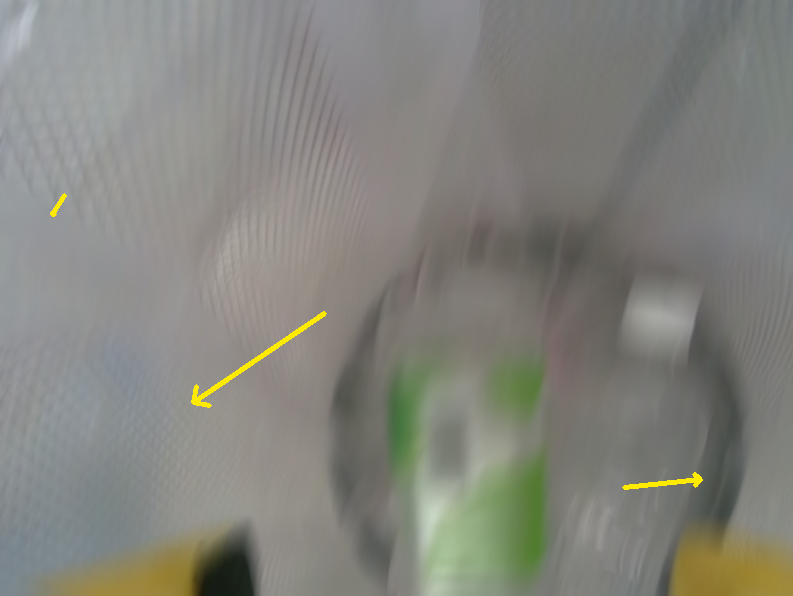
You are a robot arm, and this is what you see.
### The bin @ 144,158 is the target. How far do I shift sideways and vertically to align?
Left by 6 cm, up by 6 cm

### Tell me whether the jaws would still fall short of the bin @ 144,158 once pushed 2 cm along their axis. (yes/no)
Yes

